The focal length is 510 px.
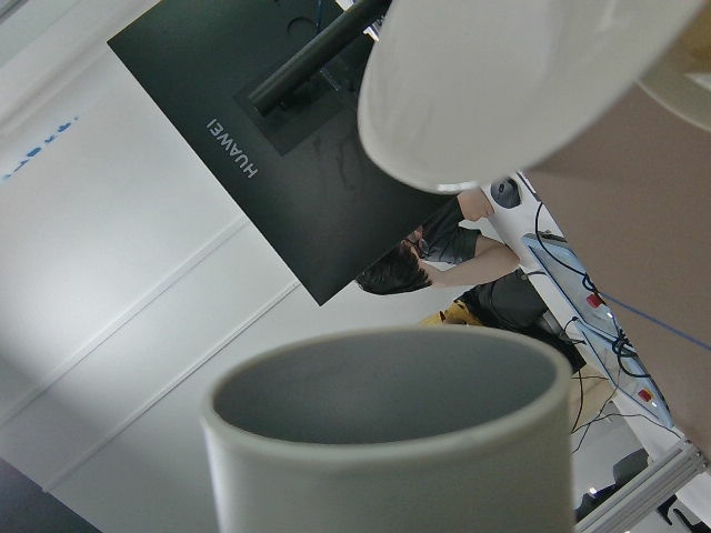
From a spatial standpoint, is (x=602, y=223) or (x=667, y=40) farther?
(x=602, y=223)

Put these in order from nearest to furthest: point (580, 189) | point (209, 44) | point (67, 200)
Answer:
point (580, 189)
point (209, 44)
point (67, 200)

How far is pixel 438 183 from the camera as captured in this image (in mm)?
93

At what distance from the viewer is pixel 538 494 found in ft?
0.327

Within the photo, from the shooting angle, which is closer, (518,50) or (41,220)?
(518,50)

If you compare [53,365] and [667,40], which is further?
[53,365]

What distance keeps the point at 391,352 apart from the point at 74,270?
269.4 cm

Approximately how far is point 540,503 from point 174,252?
8.613ft

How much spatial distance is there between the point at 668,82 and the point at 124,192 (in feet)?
8.444

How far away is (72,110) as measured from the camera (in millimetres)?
2173

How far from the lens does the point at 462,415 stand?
147mm

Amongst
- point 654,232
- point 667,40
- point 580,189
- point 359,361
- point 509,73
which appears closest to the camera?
point 667,40

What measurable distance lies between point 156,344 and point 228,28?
7.136 feet

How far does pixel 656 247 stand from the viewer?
55.9 centimetres

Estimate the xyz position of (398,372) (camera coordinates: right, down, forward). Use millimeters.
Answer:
(12, 32, 154)

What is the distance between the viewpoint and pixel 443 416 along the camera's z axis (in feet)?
0.491

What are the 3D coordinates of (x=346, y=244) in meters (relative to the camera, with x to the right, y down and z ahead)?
(-0.016, -0.030, 0.763)

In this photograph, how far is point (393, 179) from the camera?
0.768 meters

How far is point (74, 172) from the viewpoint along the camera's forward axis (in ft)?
7.745

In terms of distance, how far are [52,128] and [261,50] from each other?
182.8 cm

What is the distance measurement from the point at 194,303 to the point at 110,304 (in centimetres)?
40.2

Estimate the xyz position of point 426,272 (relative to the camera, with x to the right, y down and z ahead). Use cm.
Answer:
(18.6, 2.1, 138.3)

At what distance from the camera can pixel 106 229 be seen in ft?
8.060
